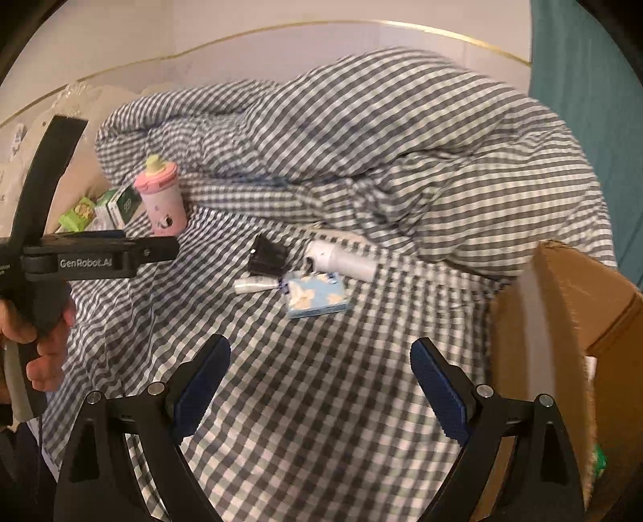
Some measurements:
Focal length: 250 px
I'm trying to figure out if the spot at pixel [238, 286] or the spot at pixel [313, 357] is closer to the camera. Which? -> The spot at pixel [313, 357].
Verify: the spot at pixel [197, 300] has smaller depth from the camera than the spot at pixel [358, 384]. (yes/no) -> No.
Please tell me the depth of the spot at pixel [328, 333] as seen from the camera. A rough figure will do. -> About 11 inches.
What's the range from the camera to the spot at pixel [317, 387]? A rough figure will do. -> About 9 inches.
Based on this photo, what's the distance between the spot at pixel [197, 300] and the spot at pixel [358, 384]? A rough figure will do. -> About 9 inches.
